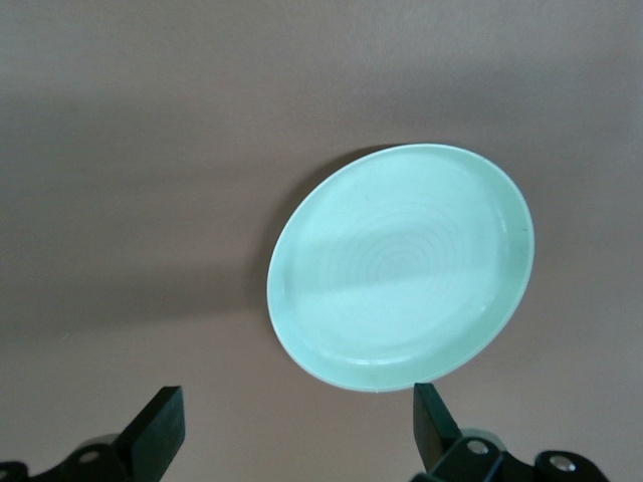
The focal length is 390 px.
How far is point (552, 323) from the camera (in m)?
0.330
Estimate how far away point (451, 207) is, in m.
0.262
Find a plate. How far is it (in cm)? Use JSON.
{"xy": [400, 268], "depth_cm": 27.5}
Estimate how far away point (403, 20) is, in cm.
21.0
